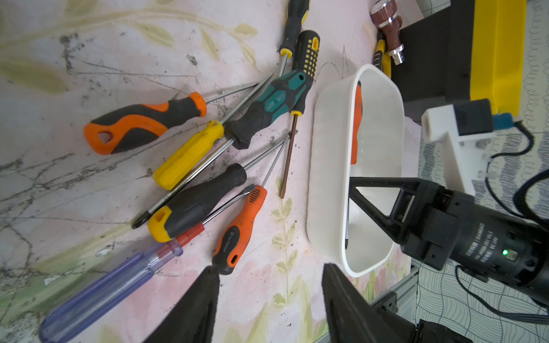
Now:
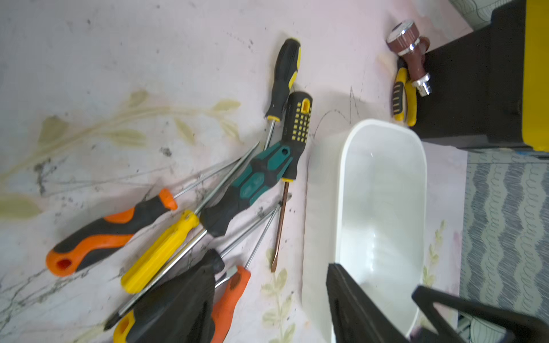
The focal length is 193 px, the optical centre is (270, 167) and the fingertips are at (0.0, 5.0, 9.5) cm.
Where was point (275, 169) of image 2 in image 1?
[295, 89]
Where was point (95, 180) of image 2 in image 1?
[123, 70]
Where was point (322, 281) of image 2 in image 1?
[332, 204]
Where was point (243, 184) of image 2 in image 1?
[267, 99]
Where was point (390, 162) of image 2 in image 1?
[379, 109]
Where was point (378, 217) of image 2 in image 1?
[363, 164]
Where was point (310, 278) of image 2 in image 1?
[316, 205]
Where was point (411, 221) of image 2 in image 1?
[390, 163]
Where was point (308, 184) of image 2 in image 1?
[314, 125]
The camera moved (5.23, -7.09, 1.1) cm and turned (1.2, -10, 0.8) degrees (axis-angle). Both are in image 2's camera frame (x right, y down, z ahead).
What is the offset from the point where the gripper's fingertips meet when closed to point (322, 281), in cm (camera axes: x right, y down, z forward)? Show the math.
Same point in image 1: (332, 204)
Lens distortion: small
Without the rotation = (332, 204) rotated by (-1.2, 10, -0.8) degrees = (373, 210)
Shift in y = 210 − 281 = -71 px
Pixels from centre = 210 − 167 = 43 px
Depth = (focal length × move down − pixels from centre × move ahead) ÷ shift = (193 × (-7.09) − 43 × 1.1) ÷ (-71) = (-1368.37 − 47.3) ÷ (-71) = -1415.67 ÷ (-71) = 19.9 cm
Right of the camera ≈ 5.4 cm
Down from the camera ≈ 11.1 cm
From the fingertips = (right, down, depth) − fingertips = (5.4, 11.1, 19.9) − (0.0, 5.0, 9.5) = (5.4, 6.1, 10.4) cm
Would closing now pinch that exact spot? no
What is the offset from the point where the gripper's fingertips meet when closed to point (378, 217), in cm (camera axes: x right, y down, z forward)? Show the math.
Same point in image 1: (363, 164)
Lens distortion: small, but non-square pixels can throw off triangulation
Estimated depth ≈ 30.1 cm
Right of the camera ≈ 16.8 cm
Down from the camera ≈ 7.3 cm
From the fingertips = (right, down, depth) − fingertips = (16.8, 7.3, 30.1) − (0.0, 5.0, 9.5) = (16.8, 2.3, 20.6) cm
Would closing now pinch that exact spot? no
